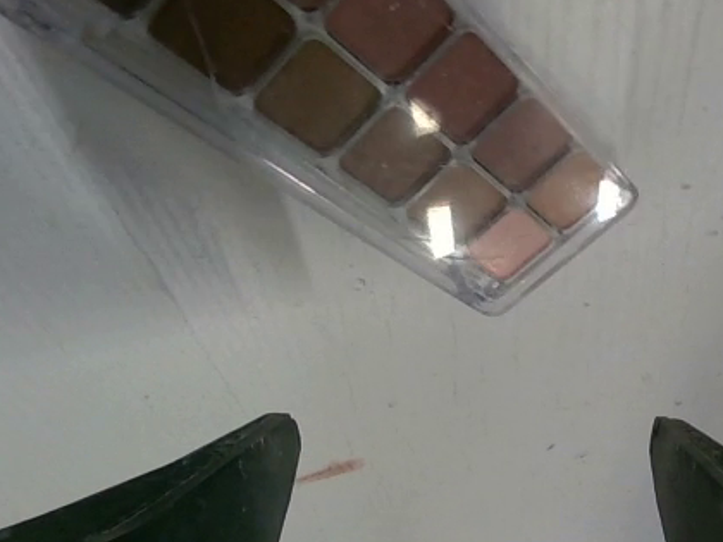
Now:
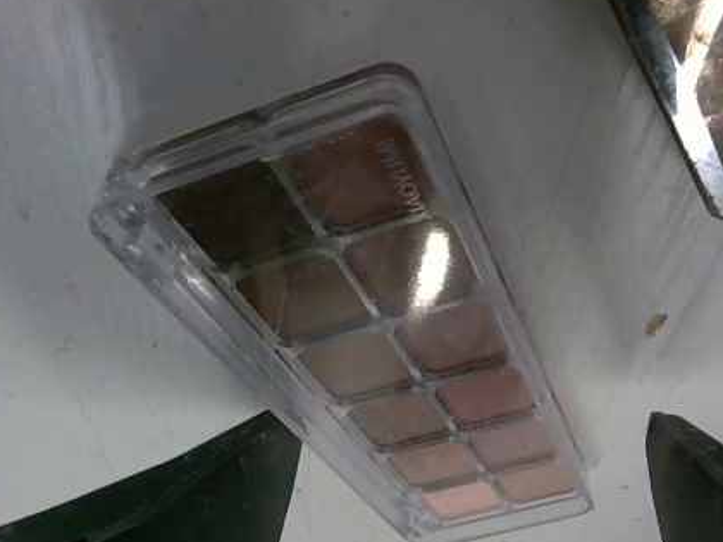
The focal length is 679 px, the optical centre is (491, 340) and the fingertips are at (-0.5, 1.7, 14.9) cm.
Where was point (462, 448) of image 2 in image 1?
[474, 171]
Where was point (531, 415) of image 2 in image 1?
[519, 95]
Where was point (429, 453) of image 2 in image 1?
[444, 190]
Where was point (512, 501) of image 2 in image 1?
[558, 229]
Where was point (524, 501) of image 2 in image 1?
[570, 224]
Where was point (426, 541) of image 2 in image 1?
[494, 306]
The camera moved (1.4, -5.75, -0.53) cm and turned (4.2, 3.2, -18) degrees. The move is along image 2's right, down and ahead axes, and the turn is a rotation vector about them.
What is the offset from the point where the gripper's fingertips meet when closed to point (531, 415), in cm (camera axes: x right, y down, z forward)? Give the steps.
Match in image 1: (519, 95)
Lens distortion: small
With the camera's turn undone = (519, 95) rotated by (-4.2, -3.2, 18) degrees = (546, 164)
Disparity in y = 164 - 415 = -251 px
Pixels from centre = 164 - 340 = -176 px
Depth = (focal length * move down - pixels from centre * move ahead) / disparity = (679 * (-5.75) - (-176) * (-0.53)) / (-251) = (-3904.25 - 93.28) / (-251) = -3997.53 / (-251) = 15.9 cm
Right of the camera = (x - centre x) * depth / focal length = (531 - 491) * 15.9 / 679 = 0.9 cm
Down from the camera = (y - centre y) * depth / focal length = (415 - 340) * 15.9 / 679 = 1.8 cm
Offset = (right, down, depth) - fingertips = (0.9, 1.8, 15.9) - (-0.5, 1.7, 14.9) = (1.4, 0.1, 1.0) cm
Between the fingers? maybe
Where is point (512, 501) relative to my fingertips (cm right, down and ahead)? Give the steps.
Match in image 1: (558, 229)
Lens distortion: small
With the camera's turn undone = (558, 229) rotated by (-4.2, -3.2, 18) degrees = (543, 299)
Disparity in y = 299 - 501 = -202 px
Pixels from centre = 299 - 340 = -41 px
Depth = (focal length * move down - pixels from centre * move ahead) / disparity = (679 * (-5.75) - (-41) * (-0.53)) / (-202) = (-3904.25 - 21.73) / (-202) = -3925.98 / (-202) = 19.4 cm
Right of the camera = (x - centre x) * depth / focal length = (512 - 491) * 19.4 / 679 = 0.6 cm
Down from the camera = (y - centre y) * depth / focal length = (501 - 340) * 19.4 / 679 = 4.6 cm
Offset = (right, down, depth) - fingertips = (0.6, 4.6, 19.4) - (-0.5, 1.7, 14.9) = (1.1, 2.9, 4.5) cm
Between the fingers? no
